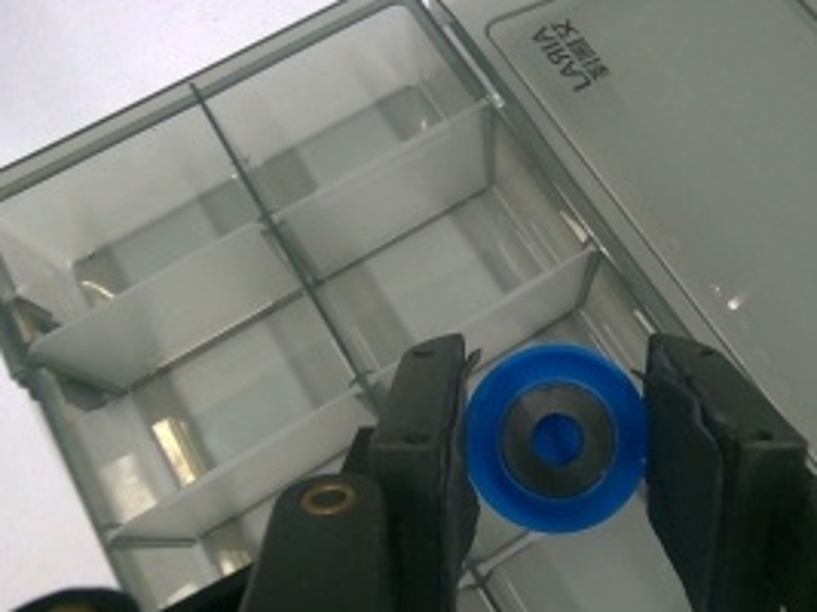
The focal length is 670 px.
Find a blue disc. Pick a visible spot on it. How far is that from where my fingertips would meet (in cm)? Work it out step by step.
Where the fingertips would meet: at (550, 384), depth ~ 11.2 cm
Blue disc: at (555, 408), depth ~ 9.2 cm
Forward = object depth - fingertip depth = 9.2 - 11.2 = -2.0 cm
Right of the fingertips ~ -0.1 cm
Down from the fingertips ~ 0.2 cm
Straight-line distance = sqrt(forward**2 + right**2 + down**2) = sqrt((-2.0)**2 + (-0.1)**2 + 0.2**2) = 2.0 cm
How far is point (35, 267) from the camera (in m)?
0.181
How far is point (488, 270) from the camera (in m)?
0.203
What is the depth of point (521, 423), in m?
0.091
